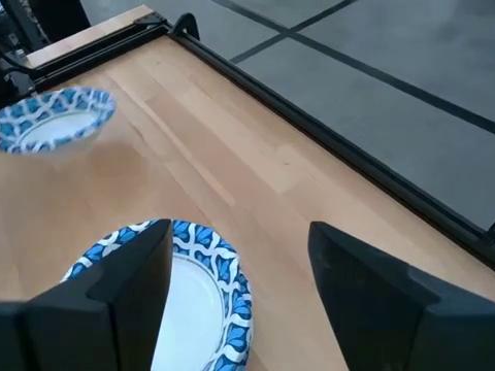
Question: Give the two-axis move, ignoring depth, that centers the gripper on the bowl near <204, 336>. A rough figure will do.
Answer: Left by 13 mm; down by 188 mm

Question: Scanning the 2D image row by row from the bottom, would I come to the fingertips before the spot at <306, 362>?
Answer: No

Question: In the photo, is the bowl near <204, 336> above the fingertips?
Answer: No

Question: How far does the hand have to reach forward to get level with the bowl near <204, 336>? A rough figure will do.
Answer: 149 mm

